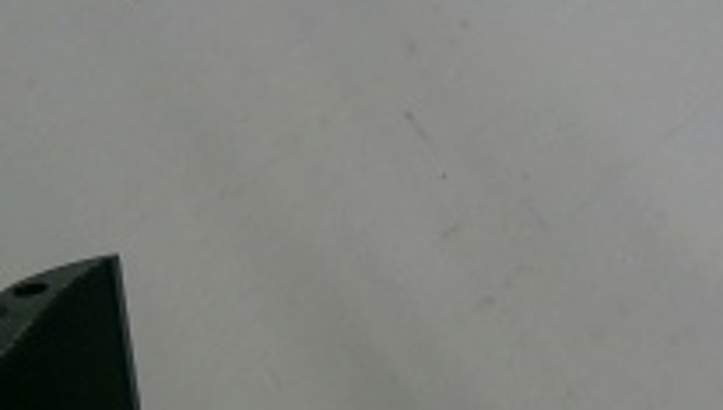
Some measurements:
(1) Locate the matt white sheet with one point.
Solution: (366, 166)
